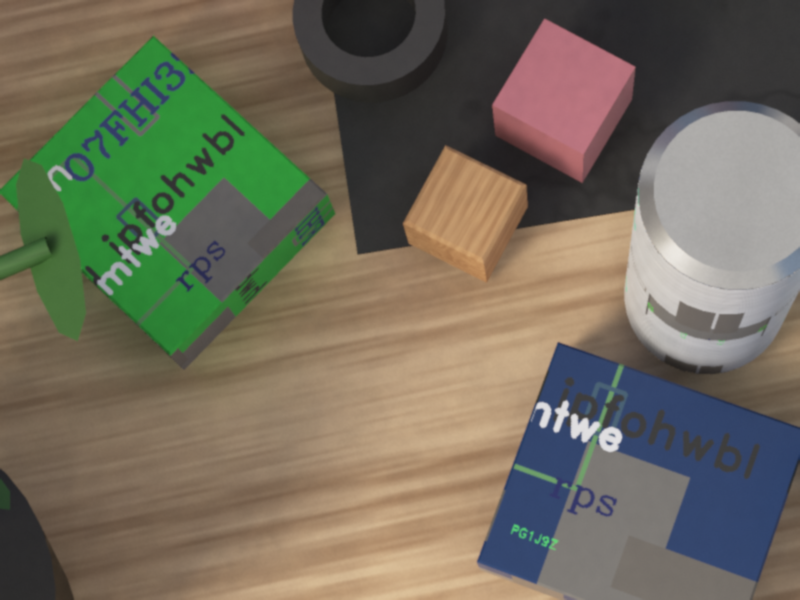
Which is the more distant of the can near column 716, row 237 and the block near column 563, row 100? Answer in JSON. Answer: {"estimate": "block"}
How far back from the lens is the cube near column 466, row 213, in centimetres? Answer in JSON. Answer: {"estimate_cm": 67.3}
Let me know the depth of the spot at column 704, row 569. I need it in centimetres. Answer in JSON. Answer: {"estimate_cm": 64.5}
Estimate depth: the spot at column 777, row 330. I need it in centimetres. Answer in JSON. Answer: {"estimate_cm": 66.4}
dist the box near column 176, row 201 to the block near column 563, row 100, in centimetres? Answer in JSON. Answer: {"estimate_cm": 13.1}
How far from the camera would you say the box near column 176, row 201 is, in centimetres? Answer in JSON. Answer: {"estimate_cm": 68.5}
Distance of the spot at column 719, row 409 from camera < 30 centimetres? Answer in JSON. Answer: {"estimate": false}
